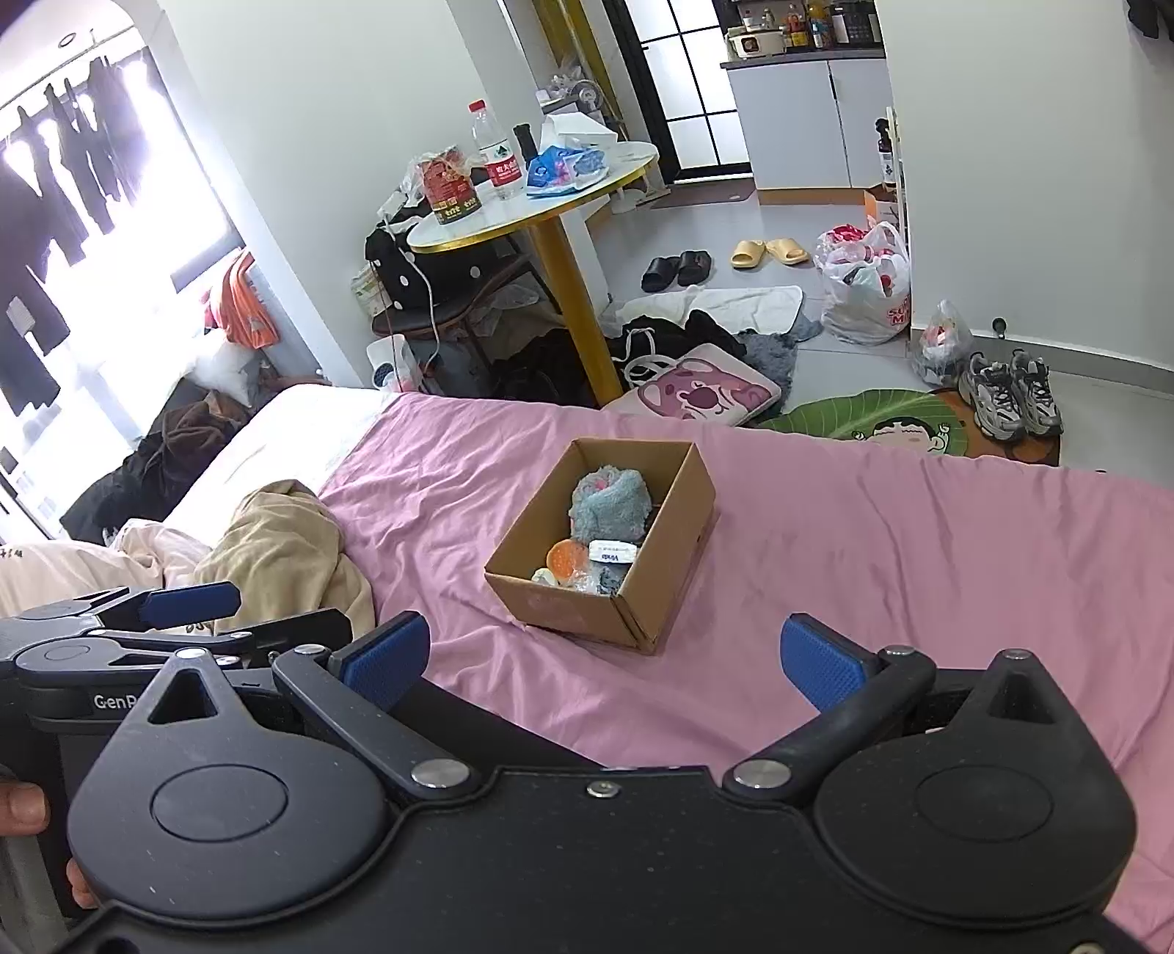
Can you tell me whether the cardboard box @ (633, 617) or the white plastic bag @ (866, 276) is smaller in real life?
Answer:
cardboard box
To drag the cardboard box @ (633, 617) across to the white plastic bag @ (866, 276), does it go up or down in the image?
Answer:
up
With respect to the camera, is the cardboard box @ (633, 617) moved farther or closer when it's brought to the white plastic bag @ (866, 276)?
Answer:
farther
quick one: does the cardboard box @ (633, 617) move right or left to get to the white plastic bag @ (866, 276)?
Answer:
right
